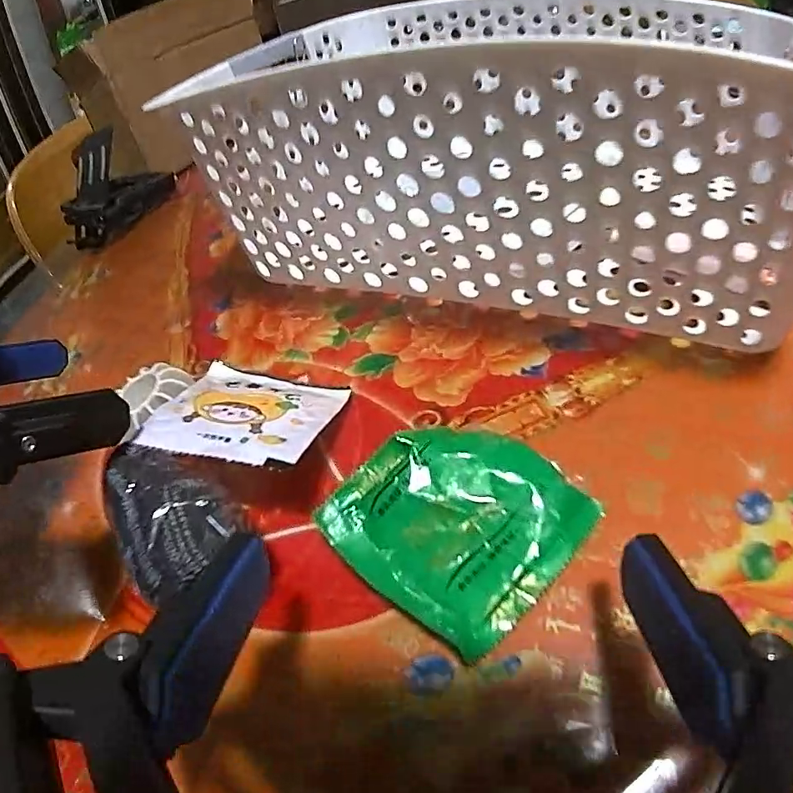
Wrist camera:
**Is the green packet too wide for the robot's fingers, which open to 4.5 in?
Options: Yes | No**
No

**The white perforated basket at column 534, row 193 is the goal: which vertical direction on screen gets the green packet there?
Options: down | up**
up

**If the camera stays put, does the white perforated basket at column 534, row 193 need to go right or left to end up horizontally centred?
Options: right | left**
left

